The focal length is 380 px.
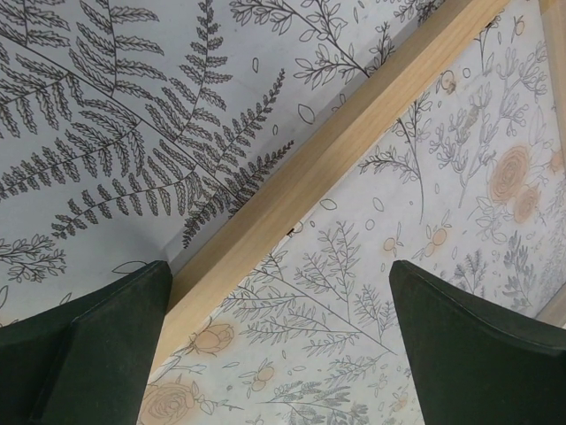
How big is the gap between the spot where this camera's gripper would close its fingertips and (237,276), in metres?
0.02

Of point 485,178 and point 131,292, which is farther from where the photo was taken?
point 485,178

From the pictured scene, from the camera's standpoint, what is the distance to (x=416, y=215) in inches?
8.44

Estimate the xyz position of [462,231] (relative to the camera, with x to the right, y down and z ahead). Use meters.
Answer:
(0.116, 0.012, 0.242)

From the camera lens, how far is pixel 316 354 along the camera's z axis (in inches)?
8.55

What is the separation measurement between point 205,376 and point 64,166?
117 millimetres

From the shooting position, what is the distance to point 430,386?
10.9 centimetres

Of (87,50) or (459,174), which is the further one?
(459,174)

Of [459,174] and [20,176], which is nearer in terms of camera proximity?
[20,176]

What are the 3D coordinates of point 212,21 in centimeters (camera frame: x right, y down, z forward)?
(-2.3, -6.3, 12.7)

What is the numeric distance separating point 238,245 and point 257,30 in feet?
0.26

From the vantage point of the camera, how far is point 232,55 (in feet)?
0.44

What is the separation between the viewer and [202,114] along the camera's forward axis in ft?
0.45

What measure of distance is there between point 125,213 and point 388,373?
213 millimetres

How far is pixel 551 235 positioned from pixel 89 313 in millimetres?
343

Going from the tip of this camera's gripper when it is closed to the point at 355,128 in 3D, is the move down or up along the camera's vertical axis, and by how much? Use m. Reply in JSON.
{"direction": "up", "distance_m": 0.055}

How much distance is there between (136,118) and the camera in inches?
4.99

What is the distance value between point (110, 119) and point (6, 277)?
2.48 inches

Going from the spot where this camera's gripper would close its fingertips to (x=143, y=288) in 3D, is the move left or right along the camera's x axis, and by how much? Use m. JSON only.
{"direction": "left", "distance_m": 0.044}

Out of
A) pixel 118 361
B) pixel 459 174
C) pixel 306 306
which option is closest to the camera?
pixel 118 361

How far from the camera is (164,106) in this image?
0.425 ft

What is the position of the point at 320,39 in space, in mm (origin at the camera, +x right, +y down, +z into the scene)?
(15, -67, 148)

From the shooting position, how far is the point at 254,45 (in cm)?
13.6

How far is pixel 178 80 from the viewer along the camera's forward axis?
0.13 m

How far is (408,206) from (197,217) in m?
0.12

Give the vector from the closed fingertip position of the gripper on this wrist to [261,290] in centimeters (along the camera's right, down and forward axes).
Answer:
(-1.0, 1.7, 3.1)

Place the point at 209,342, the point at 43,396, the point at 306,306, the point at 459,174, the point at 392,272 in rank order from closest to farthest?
the point at 43,396 < the point at 392,272 < the point at 209,342 < the point at 306,306 < the point at 459,174
